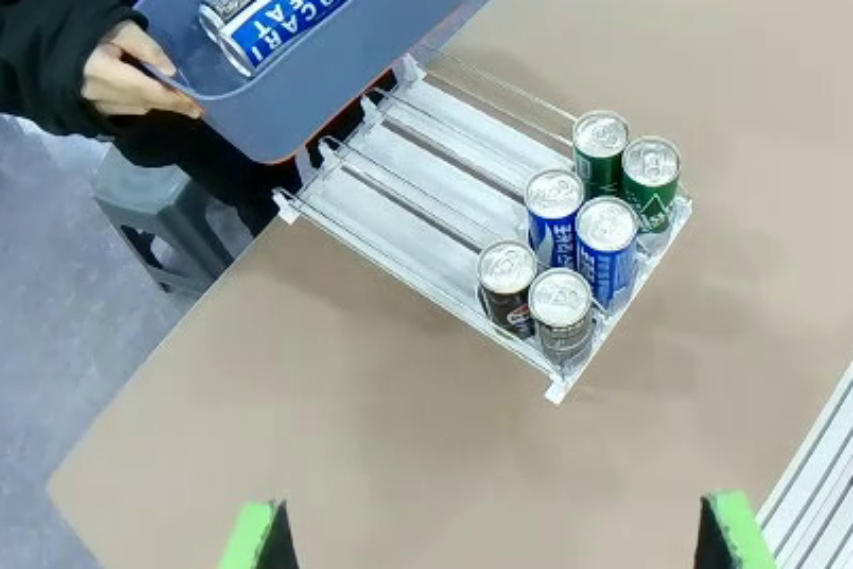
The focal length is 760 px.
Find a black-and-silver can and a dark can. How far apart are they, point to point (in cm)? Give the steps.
Black-and-silver can: pixel (563, 300), depth ≈ 62.2 cm
Dark can: pixel (506, 268), depth ≈ 64.1 cm
Difference in the image plane ≈ 5.3 cm
Depth difference = 64.1 − 62.2 = 1.9 cm
Straight-line distance = √(difference in the image plane² + depth difference²) = √(5.3² + 1.9²) = 5.6 cm
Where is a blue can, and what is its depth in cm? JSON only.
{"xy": [304, 1], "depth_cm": 62.2}
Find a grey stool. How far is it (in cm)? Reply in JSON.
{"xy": [151, 204], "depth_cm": 145.1}
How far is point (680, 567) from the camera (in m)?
0.64
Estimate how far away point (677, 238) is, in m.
0.77
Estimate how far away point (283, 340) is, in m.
0.77
